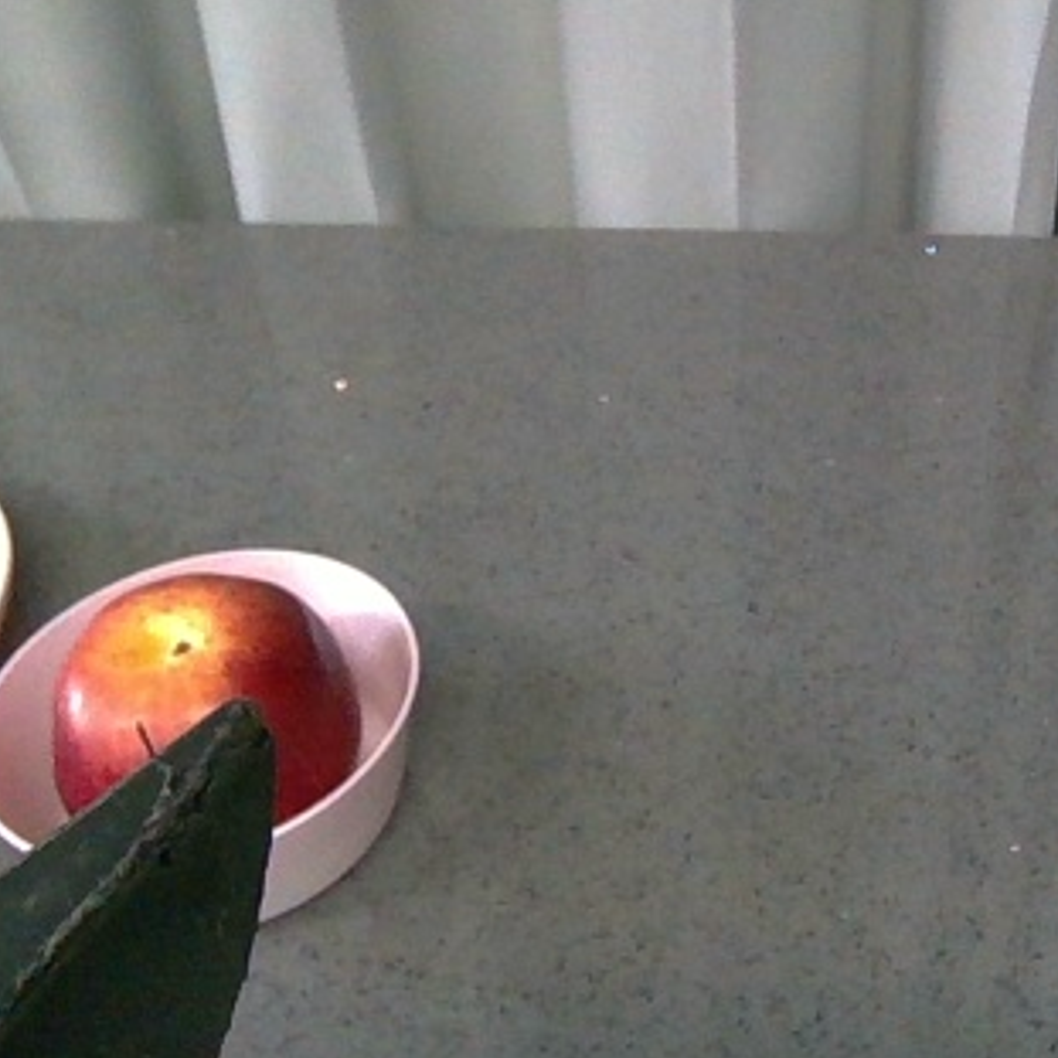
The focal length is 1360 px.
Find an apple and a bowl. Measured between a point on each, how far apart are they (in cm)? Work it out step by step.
Apple: pixel (195, 641), depth ≈ 34.6 cm
Bowl: pixel (318, 845), depth ≈ 35.8 cm
Difference in the image plane ≈ 6.2 cm
Depth difference = 35.8 − 34.6 = 1.2 cm
Total distance = √(difference in the image plane² + depth difference²) = √(6.2² + 1.2²) = 6.3 cm
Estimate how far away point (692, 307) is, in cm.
66.4
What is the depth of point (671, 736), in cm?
42.3
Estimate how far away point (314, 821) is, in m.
0.350
